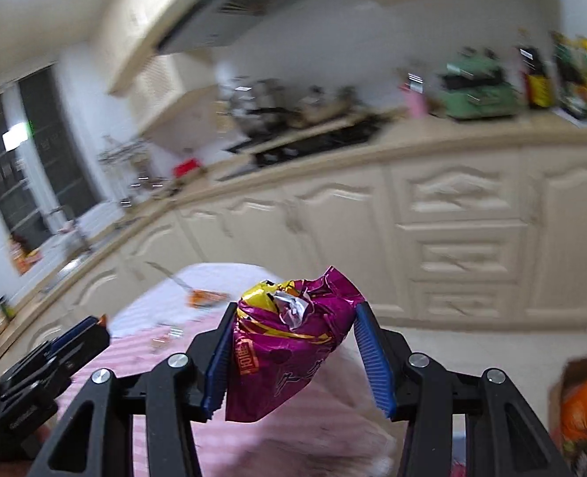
From the viewpoint of this photo, point <138, 421> is 28.1 cm away.
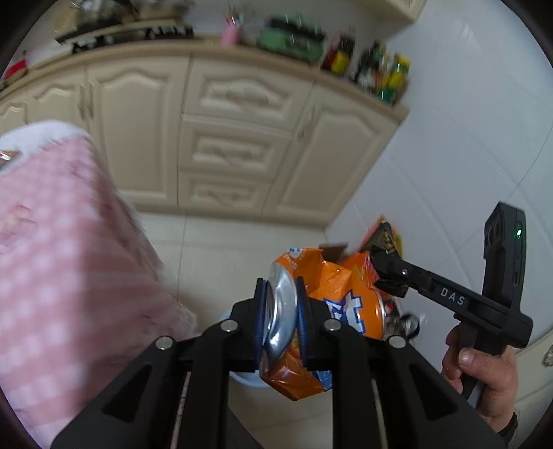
From the viewpoint of this photo, point <141, 286> is 16.0 cm away.
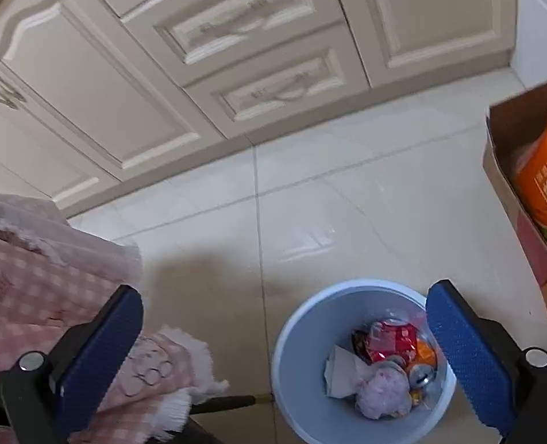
From the viewpoint of this photo, point <455, 255> is 67.0 cm away.
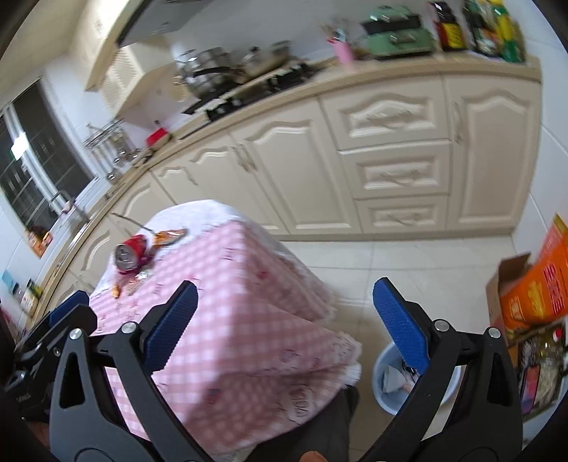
From the viewpoint of this photo, point <374, 203> is 85.2 cm away.
